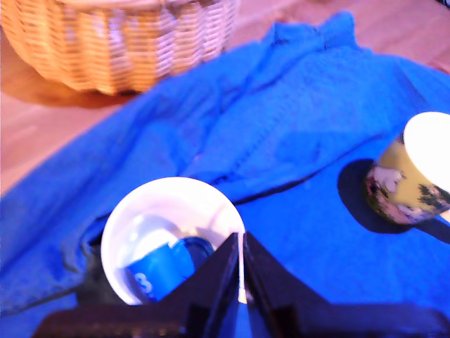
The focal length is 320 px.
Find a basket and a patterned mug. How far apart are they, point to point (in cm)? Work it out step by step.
Basket: pixel (111, 47), depth ≈ 25.6 cm
Patterned mug: pixel (406, 188), depth ≈ 26.3 cm
Gap across the image ≈ 26.6 cm
Depth gap = 26.3 − 25.6 = 0.7 cm
Total distance = √(gap across the image² + depth gap²) = √(26.6² + 0.7²) = 26.6 cm
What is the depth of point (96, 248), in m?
0.210
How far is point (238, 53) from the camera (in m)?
0.329
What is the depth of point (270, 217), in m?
0.287
